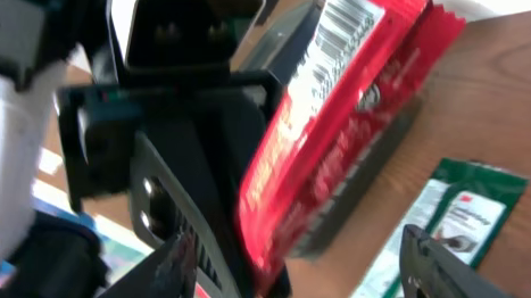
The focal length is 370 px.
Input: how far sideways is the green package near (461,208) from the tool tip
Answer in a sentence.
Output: The left/right gap between the gripper fingers and the green package near (461,208) measures 206 millimeters right.
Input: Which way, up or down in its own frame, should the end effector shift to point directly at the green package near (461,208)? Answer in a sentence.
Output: In the gripper's own frame, the vertical direction toward the green package near (461,208) is down.
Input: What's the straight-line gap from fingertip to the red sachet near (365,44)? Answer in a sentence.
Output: Right now, the red sachet near (365,44) is 56 millimeters from the gripper tips.
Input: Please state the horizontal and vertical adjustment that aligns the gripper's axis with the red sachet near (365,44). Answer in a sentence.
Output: To center the red sachet near (365,44) on the tool axis, the gripper moves 17 millimeters right and 53 millimeters up.
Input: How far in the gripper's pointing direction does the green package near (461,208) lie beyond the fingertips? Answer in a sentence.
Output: Counting only the direction the gripper points, the green package near (461,208) is ahead of the jaw tips by 292 millimeters.
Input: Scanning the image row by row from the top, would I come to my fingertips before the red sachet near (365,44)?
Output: No.
